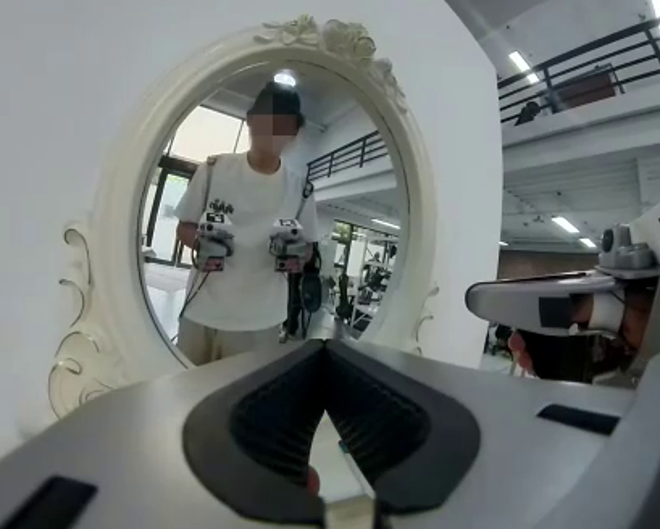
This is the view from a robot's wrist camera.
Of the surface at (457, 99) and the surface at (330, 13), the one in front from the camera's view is the surface at (330, 13).
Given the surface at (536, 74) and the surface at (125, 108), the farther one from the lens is the surface at (536, 74).
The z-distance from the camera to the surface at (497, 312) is 14.8 centimetres.
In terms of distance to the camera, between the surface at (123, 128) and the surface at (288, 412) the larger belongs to the surface at (123, 128).
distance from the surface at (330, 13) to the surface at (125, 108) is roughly 39.2 centimetres
